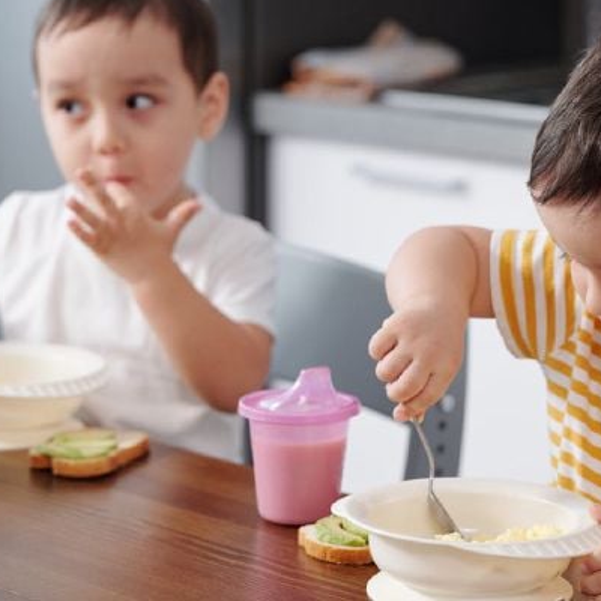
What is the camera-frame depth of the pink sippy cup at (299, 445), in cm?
174.5
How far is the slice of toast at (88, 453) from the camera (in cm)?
185.7
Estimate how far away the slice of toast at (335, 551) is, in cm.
166.3
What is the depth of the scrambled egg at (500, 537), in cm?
159.8
